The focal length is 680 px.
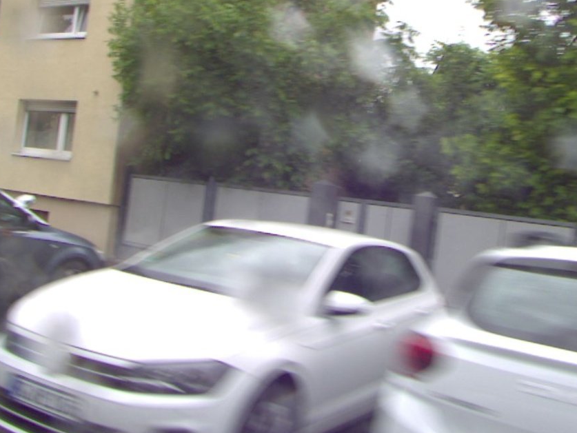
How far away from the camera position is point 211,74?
12.3 meters

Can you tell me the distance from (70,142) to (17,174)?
1725 mm

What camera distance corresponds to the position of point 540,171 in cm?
1031

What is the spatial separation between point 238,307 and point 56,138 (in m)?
13.2

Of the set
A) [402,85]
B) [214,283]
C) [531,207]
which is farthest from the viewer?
[402,85]

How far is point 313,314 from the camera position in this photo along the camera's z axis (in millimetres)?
4141

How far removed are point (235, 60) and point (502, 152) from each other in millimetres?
5012

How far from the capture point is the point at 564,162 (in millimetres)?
9978

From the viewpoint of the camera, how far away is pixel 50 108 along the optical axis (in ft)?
52.6

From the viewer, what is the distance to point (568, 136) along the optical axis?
30.8 feet

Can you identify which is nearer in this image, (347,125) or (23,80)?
(347,125)

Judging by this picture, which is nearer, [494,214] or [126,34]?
[494,214]

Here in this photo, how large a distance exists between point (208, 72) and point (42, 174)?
516cm

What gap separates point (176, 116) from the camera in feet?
42.0

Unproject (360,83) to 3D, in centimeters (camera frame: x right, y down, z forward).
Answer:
(133, -232, 1238)

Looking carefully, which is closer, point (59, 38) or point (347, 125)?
point (347, 125)

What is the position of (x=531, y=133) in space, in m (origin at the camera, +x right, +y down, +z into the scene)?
(3.64, -1.19, 9.96)

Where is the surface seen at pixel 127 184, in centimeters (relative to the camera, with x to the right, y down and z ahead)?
(-339, -64, 1461)

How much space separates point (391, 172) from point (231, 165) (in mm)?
3076

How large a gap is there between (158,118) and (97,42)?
3.01m

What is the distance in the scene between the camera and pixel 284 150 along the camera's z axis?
40.6 ft

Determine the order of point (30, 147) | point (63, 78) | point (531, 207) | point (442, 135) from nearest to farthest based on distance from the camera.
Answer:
point (531, 207) < point (442, 135) < point (63, 78) < point (30, 147)

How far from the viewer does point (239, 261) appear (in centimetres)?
568
